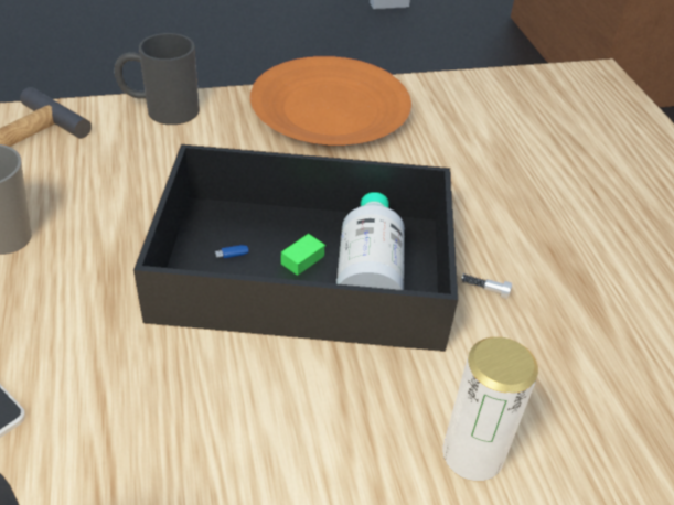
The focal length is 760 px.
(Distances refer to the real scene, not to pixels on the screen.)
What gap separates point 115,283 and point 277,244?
0.18 m

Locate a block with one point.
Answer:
[302, 254]

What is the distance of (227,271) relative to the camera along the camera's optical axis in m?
0.81

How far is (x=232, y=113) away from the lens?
102.8cm

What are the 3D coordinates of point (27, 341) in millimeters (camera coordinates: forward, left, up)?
(729, 297, -85)

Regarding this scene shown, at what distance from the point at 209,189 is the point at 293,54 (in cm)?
195.4

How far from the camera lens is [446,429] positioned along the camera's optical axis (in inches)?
26.91

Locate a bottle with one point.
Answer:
(372, 246)

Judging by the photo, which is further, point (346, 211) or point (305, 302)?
point (346, 211)

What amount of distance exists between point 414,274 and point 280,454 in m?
0.26

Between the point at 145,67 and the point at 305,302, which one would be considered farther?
the point at 145,67

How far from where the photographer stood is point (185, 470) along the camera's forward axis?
0.64m

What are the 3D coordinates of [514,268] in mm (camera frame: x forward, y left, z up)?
(840, -195, -18)

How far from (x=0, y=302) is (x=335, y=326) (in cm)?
33.8

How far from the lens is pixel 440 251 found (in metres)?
0.81

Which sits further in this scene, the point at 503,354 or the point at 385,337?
the point at 385,337

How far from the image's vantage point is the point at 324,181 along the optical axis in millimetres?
859

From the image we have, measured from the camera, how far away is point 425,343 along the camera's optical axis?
2.434 ft

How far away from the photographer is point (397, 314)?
71.6 centimetres

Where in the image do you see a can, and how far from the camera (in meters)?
(489, 407), 0.572 meters

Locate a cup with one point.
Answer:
[2,201]
